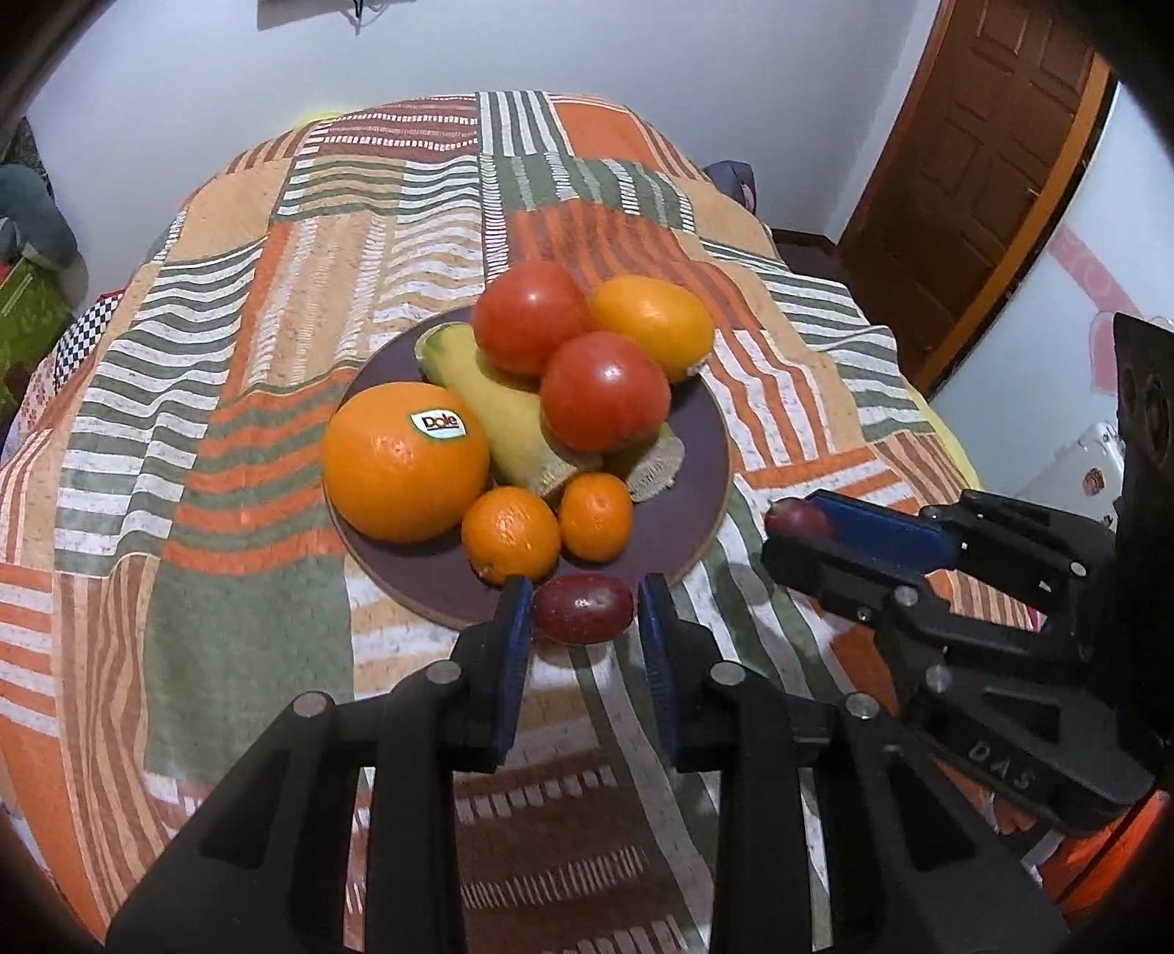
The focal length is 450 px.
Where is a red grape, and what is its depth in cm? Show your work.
Position in the image: (582, 607)
Edge pixels: (581, 573), (583, 645)
Apparent span = sqrt((583 - 581)^2 + (645 - 573)^2) = 72 px
Real span: about 1.9 cm
Distance from the camera = focal length * real span / apparent span = 450 * 1.9 / 72 = 11.9 cm
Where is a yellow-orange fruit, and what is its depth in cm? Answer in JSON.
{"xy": [652, 323], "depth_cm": 19.2}
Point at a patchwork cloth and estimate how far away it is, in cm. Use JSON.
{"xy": [219, 439], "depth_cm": 19.3}
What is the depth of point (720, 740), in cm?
6.5
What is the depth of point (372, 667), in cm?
14.4
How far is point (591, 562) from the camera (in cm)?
18.1
